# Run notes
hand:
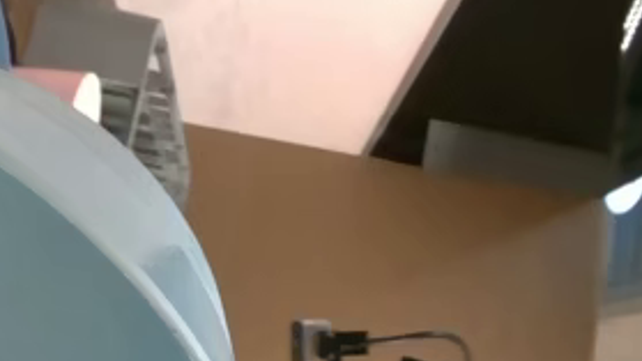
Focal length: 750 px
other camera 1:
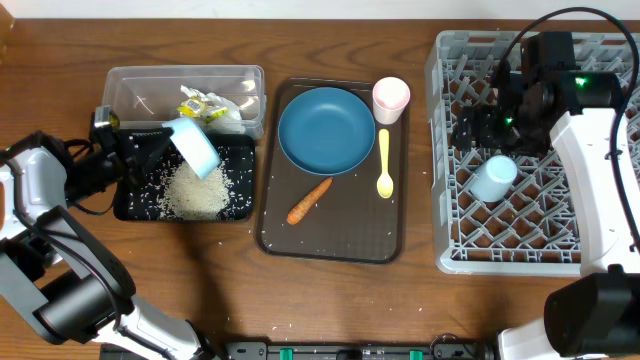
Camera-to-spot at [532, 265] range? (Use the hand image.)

Approximately 48.1 in

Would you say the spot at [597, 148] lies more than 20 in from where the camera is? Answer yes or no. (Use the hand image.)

Yes

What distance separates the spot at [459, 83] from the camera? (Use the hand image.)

Approximately 38.5 in

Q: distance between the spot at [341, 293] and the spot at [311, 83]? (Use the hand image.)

Approximately 13.6 in

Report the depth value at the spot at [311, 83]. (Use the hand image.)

Approximately 40.4 in

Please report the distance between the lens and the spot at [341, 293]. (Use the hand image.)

Approximately 46.3 in

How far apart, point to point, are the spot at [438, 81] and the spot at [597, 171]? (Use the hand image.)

Approximately 14.8 in

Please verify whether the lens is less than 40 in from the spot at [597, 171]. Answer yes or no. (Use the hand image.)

No

